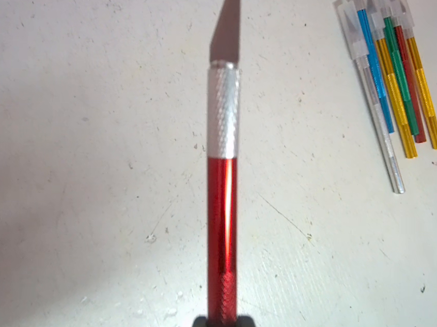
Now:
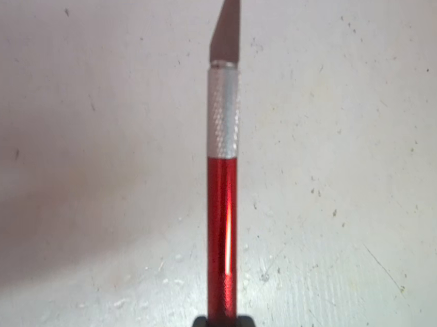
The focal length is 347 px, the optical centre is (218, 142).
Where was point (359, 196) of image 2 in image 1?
[249, 148]
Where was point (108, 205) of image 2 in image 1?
out of view
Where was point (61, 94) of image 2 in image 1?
out of view
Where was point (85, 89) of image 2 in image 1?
out of view
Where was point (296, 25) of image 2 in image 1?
out of view
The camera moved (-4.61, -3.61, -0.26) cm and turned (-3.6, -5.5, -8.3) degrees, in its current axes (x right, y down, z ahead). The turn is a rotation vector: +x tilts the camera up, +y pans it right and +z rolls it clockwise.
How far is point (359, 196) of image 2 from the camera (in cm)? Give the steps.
Match in image 1: (249, 148)
Lens distortion: small
Corrected for the turn = (249, 148) rotated by (3.6, 5.5, 8.3) degrees = (283, 133)
Shift in x = 283 - 359 = -76 px
Pixels from centre = 283 - 218 = 65 px
Depth = (focal length * move right - pixels from centre * move ahead) / shift = (347 * (-4.61) - 65 * (-0.26)) / (-76) = (-1599.67 - (-16.9)) / (-76) = -1582.77 / (-76) = 20.8 cm
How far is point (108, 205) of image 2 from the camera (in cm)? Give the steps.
Match in image 1: out of view, so can't triangulate
Depth: about 14.8 cm
